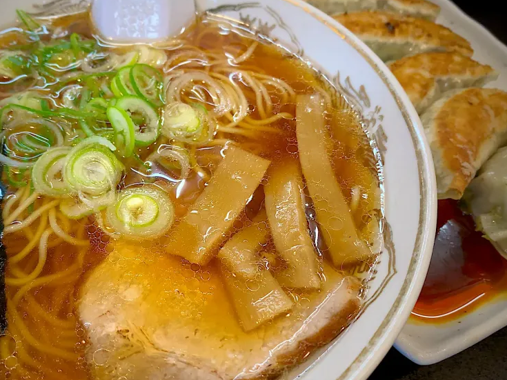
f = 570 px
1. What's the length of the vector from the spot at pixel (418, 356) to the sliced green onion at (141, 212) (meters)? Reply in plain English.
Straight-line distance, the spot at pixel (418, 356) to the sliced green onion at (141, 212): 0.112 m.
2. farther from camera: the spot at pixel (119, 3) or the spot at pixel (418, 356)? Reply in plain English.
Of the spot at pixel (119, 3) and the spot at pixel (418, 356), the one farther from the camera is the spot at pixel (119, 3).
3. What depth does the camera see the sliced green onion at (141, 212) at (meters)? Reply in plain English.
The camera sees the sliced green onion at (141, 212) at a depth of 0.196 m.
4. What is the distance between the camera and the spot at pixel (170, 352) (meters)? Reply in plain English.
The spot at pixel (170, 352) appears at a camera distance of 0.179 m.
